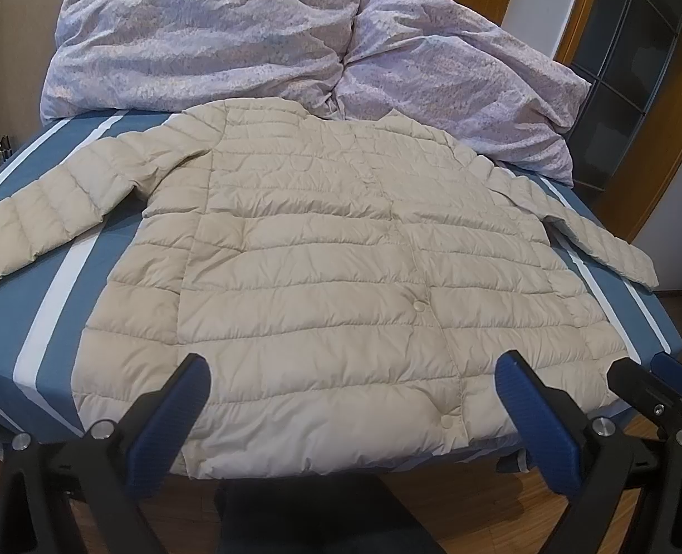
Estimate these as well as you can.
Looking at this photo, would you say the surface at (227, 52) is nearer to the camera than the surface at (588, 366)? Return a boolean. False
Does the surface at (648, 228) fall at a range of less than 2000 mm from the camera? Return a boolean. True
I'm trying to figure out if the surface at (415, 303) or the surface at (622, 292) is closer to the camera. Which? The surface at (415, 303)
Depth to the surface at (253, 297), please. Approximately 261 mm
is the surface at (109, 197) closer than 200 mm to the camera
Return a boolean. False
